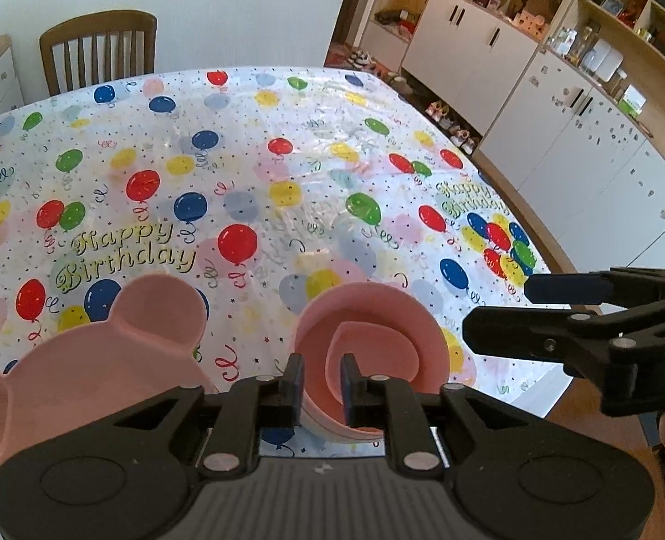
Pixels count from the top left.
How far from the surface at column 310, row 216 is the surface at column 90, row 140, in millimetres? 345 mm
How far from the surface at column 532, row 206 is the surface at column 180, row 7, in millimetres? 2088 mm
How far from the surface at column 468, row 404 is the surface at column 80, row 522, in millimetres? 91 mm
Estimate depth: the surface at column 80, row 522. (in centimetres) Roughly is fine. 3 cm or so.
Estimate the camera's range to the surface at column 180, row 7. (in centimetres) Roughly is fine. 82 cm.
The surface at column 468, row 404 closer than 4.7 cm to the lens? no
